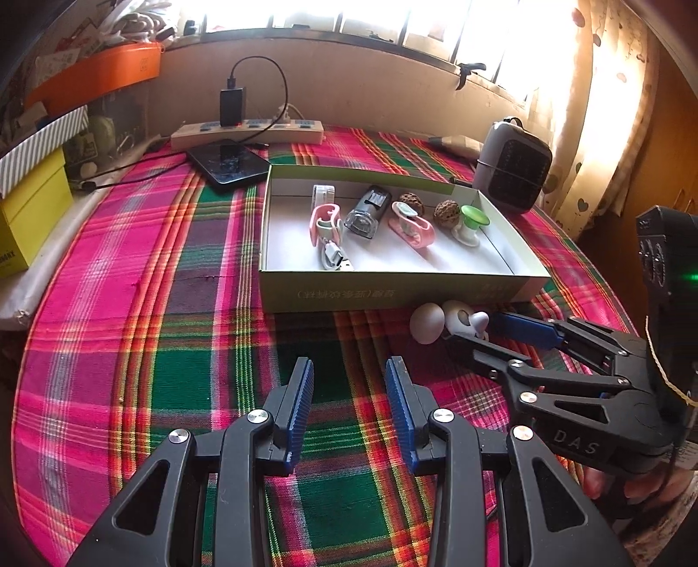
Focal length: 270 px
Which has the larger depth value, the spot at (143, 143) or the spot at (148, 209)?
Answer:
spot at (143, 143)
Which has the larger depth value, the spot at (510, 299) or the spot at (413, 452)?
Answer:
spot at (510, 299)
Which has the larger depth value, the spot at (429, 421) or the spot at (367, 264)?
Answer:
spot at (367, 264)
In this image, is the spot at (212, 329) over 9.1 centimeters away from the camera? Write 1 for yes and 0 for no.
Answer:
1
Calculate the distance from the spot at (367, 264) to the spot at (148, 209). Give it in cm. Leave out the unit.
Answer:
22.9
